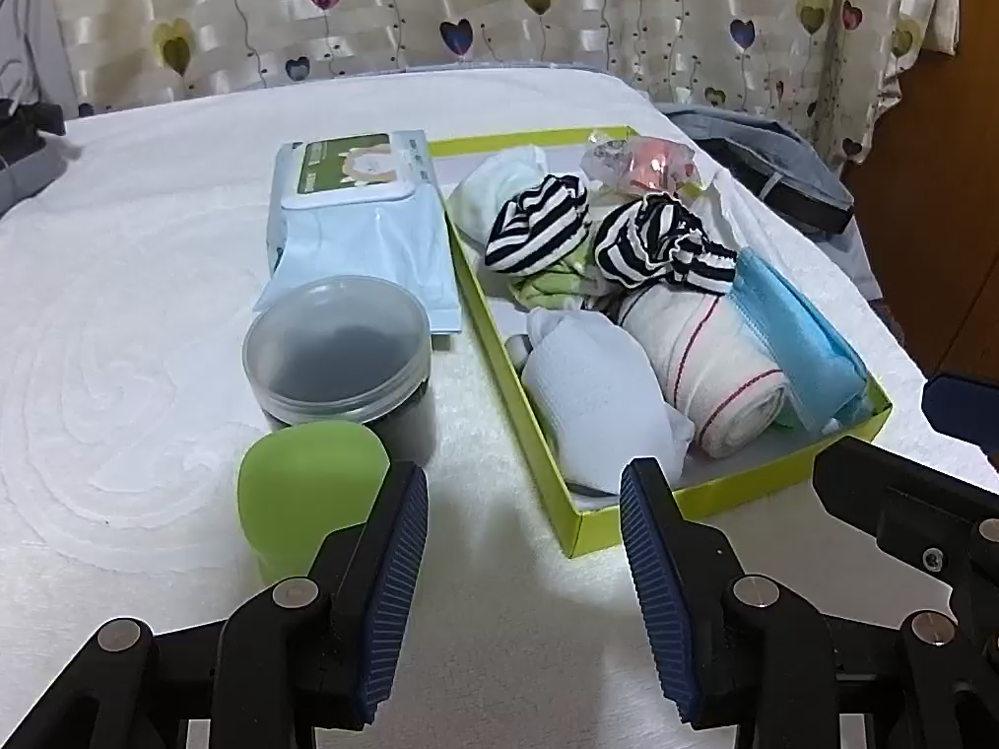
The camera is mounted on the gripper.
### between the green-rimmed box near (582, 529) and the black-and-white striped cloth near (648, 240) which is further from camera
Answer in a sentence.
For the green-rimmed box near (582, 529) versus the black-and-white striped cloth near (648, 240), the deeper object is the black-and-white striped cloth.

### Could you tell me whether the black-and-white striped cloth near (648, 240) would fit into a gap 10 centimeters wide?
Yes.

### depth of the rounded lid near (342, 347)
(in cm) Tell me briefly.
The rounded lid near (342, 347) sits 21.0 centimeters from the camera.

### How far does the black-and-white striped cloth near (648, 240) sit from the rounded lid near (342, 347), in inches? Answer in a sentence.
In the real scene, the rounded lid near (342, 347) and the black-and-white striped cloth near (648, 240) are separated by 5.2 inches, point to point.

